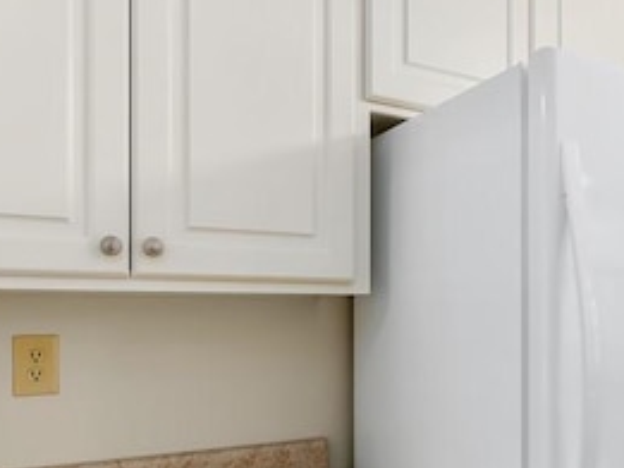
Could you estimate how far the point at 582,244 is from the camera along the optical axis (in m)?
1.02

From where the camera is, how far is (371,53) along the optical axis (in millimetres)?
1510

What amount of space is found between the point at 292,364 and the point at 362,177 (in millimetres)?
533

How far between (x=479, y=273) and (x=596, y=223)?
0.75ft

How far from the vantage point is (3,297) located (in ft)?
5.09

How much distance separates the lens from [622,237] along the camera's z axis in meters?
1.08

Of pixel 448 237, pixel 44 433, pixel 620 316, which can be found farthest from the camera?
pixel 44 433

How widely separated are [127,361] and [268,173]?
1.82 ft

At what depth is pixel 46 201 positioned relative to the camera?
1.28 metres

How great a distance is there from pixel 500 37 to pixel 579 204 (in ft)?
2.37

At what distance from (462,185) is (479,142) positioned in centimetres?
9

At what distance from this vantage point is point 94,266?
129 cm

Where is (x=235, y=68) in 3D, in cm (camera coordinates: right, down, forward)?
(-13, -31, 141)

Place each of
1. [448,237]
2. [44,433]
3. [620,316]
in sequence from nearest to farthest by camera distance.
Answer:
[620,316]
[448,237]
[44,433]

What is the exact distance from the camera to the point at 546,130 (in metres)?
1.07

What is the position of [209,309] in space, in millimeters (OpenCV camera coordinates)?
(-227, 184, 1692)

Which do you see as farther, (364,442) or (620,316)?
(364,442)

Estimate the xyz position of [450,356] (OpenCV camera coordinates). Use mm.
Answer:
(267, 236, 1276)

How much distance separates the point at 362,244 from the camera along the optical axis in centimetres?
148

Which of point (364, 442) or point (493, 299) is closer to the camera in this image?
point (493, 299)

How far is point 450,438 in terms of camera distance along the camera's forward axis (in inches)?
49.7

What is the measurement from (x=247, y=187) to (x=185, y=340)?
18.3 inches

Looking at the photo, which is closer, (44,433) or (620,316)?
(620,316)
